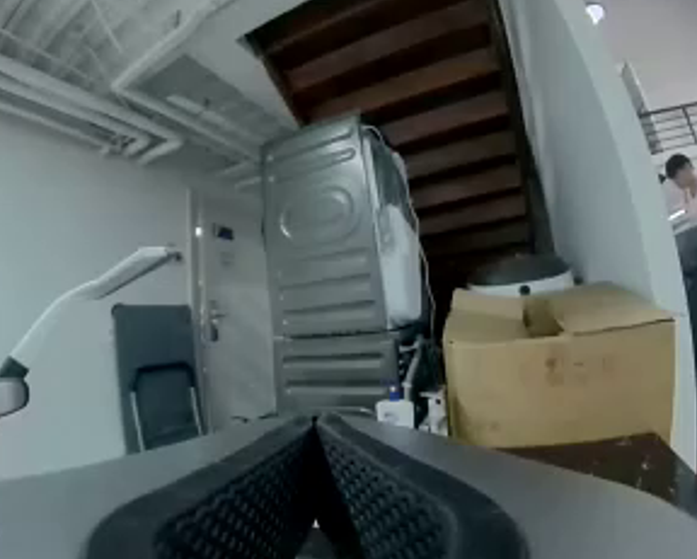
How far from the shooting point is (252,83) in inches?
75.78

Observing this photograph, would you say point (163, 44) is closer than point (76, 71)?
Yes

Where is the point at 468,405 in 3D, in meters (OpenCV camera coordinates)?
(0.293, 0.312, 0.874)

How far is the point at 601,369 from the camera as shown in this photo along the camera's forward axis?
0.728 metres

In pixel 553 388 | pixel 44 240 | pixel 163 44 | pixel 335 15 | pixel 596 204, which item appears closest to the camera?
pixel 553 388

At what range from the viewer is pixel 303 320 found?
1374mm

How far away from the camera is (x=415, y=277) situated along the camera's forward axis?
4.730 ft

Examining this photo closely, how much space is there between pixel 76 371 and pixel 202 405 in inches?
35.88

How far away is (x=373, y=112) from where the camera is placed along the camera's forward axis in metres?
2.012

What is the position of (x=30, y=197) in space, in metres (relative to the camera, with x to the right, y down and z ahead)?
(-1.848, -0.430, 1.661)

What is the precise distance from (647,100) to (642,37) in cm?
111.4

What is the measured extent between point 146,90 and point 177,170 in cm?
88.5

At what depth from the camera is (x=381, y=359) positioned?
125.1cm

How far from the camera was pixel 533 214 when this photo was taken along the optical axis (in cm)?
237.8

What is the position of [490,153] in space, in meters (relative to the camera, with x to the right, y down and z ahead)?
(0.903, -0.777, 2.146)

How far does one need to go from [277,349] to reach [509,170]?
1.910 meters

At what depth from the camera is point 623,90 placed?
89.3 cm

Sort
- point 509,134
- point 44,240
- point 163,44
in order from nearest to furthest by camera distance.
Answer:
point 163,44 → point 44,240 → point 509,134

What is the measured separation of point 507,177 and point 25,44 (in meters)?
3.110

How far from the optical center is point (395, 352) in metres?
1.235

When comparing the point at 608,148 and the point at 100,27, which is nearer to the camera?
the point at 608,148

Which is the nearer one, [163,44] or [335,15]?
[163,44]

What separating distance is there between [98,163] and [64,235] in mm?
587
